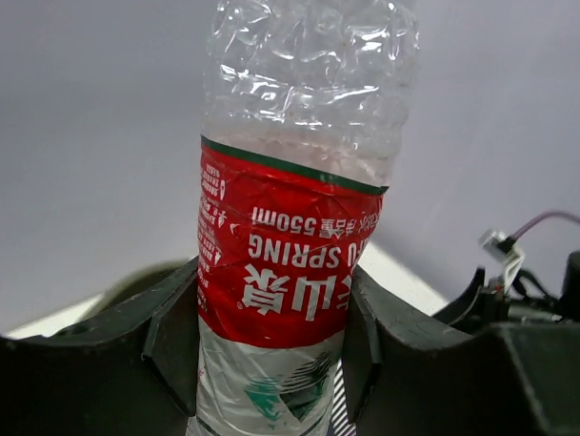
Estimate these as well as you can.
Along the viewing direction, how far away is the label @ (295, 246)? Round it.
Around 4 in.
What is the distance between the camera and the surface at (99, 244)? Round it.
Around 23 in.
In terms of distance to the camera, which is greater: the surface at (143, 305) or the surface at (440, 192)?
The surface at (440, 192).
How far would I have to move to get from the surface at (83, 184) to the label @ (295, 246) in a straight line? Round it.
Around 19 in.
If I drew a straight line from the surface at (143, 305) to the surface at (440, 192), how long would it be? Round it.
Around 32 in.
